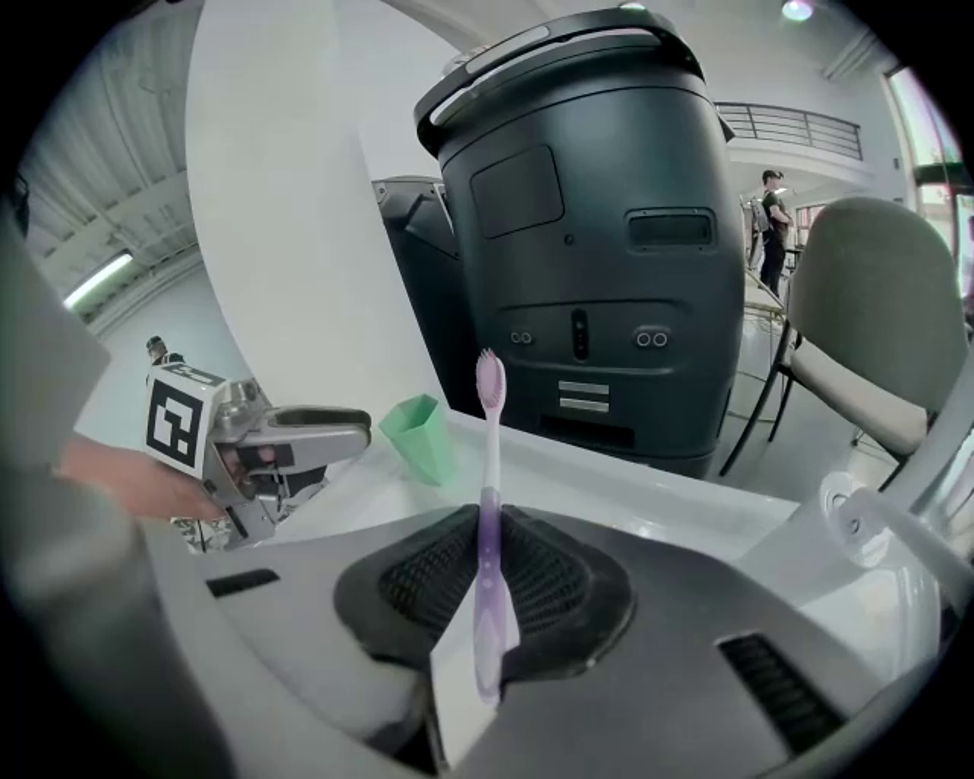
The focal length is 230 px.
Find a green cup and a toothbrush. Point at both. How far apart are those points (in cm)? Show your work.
Green cup: at (428, 434), depth ≈ 21.6 cm
Toothbrush: at (492, 385), depth ≈ 13.1 cm
Gap in the image plane ≈ 7.6 cm
Depth gap = 21.6 - 13.1 = 8.5 cm
Distance = √(gap in the image plane² + depth gap²) = √(7.6² + 8.5²) = 11.4 cm
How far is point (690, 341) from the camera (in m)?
0.284
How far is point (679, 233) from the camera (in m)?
0.220
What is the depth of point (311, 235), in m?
0.208
